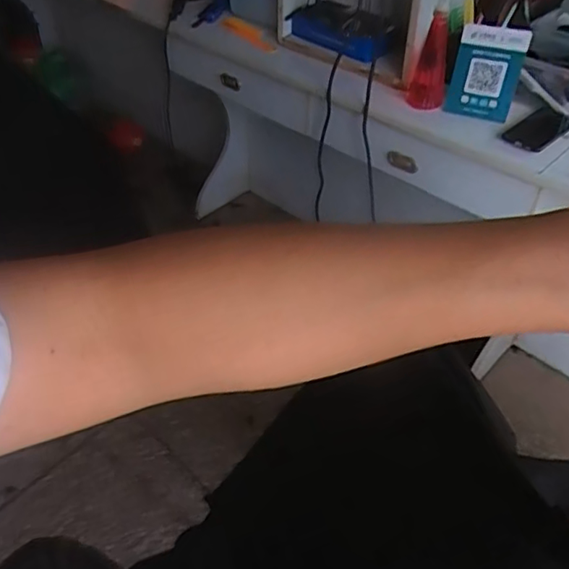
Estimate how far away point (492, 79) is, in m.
1.081
